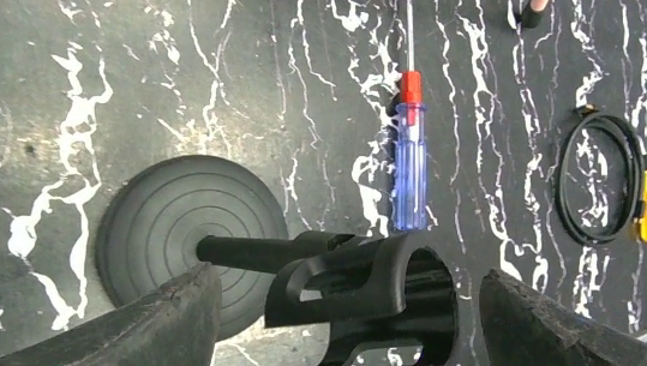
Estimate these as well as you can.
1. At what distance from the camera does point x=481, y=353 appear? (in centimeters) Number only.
43.6
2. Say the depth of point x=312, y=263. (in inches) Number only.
6.9
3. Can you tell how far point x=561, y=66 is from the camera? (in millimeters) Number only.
513
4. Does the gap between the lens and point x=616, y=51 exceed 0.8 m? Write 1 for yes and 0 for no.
0
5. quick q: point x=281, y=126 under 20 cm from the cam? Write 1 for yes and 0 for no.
0
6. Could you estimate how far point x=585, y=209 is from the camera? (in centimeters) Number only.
52.2
